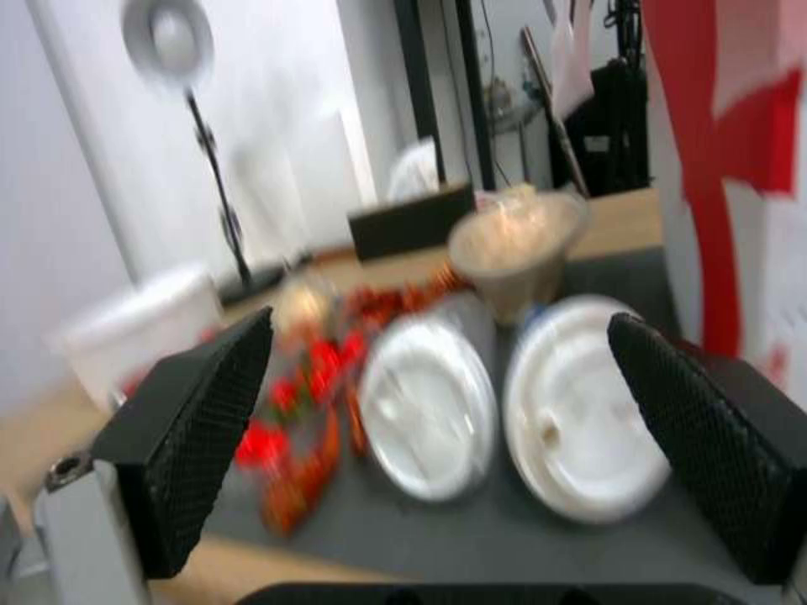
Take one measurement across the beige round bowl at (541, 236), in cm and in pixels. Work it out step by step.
Real size: about 14.6 cm
Edge pixels: (472, 281), (588, 207)
Size in pixels = sqrt((588 - 472)^2 + (281 - 207)^2) = 138 px
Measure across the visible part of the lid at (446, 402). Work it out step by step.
Real size: about 8.6 cm
Edge pixels: (364, 426), (492, 389)
Size in pixels = sqrt((492 - 364)^2 + (426 - 389)^2) = 133 px
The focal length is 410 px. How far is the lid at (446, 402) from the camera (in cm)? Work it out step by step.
Depth = focal length * real size / size in pixels = 410 * 8.6 / 133 = 26.5 cm
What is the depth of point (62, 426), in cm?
67.5
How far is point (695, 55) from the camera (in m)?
0.189
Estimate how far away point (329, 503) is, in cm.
30.2
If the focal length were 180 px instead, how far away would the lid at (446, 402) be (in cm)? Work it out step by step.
Depth = focal length * real size / size in pixels = 180 * 8.6 / 133 = 11.6 cm
